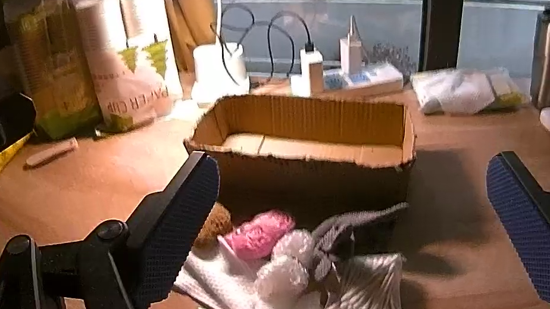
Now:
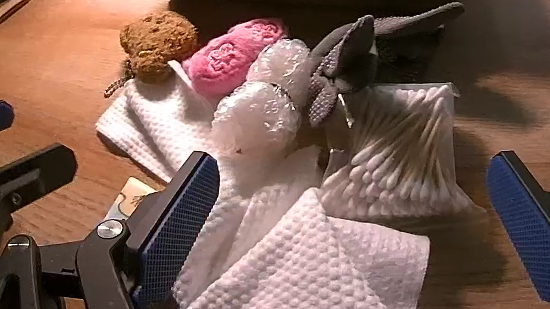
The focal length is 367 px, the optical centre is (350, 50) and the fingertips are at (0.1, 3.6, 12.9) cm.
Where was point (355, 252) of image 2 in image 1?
out of view
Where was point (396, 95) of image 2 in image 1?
[366, 262]
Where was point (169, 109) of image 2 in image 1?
[217, 266]
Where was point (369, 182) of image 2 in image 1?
out of view
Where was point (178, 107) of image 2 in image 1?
[223, 265]
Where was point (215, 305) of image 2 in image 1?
out of view
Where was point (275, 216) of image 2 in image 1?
out of view
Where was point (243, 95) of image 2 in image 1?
[275, 263]
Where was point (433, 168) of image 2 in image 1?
[388, 302]
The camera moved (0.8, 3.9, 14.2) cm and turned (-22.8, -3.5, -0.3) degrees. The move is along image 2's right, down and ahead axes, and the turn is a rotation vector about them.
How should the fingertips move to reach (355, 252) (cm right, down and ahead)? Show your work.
Same point in image 1: out of view, so can't triangulate
Estimated depth ≈ 13.1 cm
Right of the camera ≈ 0.2 cm
Down from the camera ≈ 8.1 cm
Offset = (right, down, depth) - fingertips = (0.2, 8.1, 13.1) - (0.1, 3.6, 12.9) = (0.1, 4.5, 0.2) cm
Would the fingertips close on that exact spot? no
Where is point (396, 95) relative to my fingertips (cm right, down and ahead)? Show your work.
Same point in image 1: (366, 262)
Lens distortion: noticeable, but triangulation still works here
Without the rotation = (366, 262) rotated by (22.8, 3.5, 0.3) degrees = (385, 97)
Disparity in x = 385 - 396 = -11 px
Pixels from centre = 385 - 350 = 35 px
Depth = (focal length * move right - pixels from centre * move ahead) / disparity = (367 * 0.8 - 35 * 14.2) / (-11) = (293.6 - 497) / (-11) = -203.4 / (-11) = 18.5 cm
Right of the camera = (x - centre x) * depth / focal length = (396 - 350) * 18.5 / 367 = 2.3 cm
Down from the camera = (y - centre y) * depth / focal length = (95 - 50) * 18.5 / 367 = 2.3 cm
Offset = (right, down, depth) - fingertips = (2.3, 2.3, 18.5) - (0.1, 3.6, 12.9) = (2.2, -1.3, 5.6) cm
Would the fingertips close on that exact spot? no
